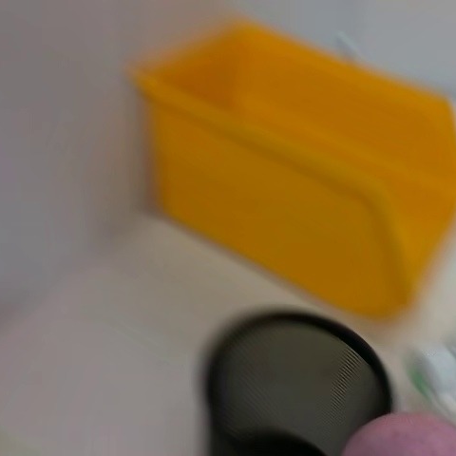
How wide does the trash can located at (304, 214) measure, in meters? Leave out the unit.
0.23
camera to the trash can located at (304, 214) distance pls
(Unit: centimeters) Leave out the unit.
39
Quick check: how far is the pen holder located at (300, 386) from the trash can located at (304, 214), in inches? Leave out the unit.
5
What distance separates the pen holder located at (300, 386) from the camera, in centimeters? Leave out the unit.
29
